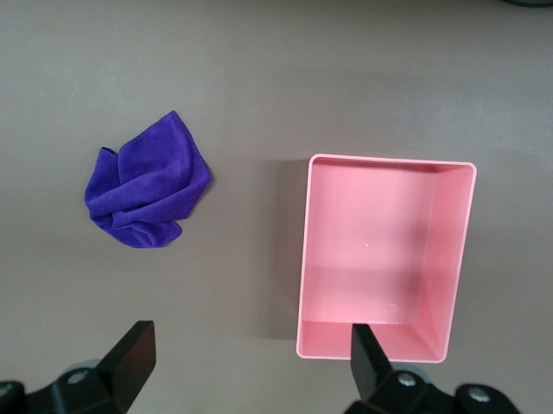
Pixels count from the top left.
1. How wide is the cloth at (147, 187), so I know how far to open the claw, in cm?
Roughly 21.2 centimeters.
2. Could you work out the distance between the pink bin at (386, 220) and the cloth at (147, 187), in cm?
The distance is about 40.8 centimeters.
